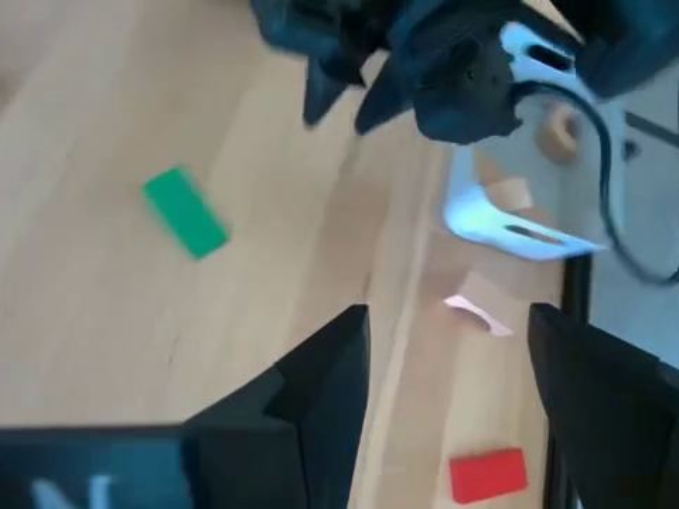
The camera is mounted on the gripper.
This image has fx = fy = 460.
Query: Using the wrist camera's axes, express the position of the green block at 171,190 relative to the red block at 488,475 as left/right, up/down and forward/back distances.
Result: Left 23.4 cm, up 22.1 cm, back 3.1 cm
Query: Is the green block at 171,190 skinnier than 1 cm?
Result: No
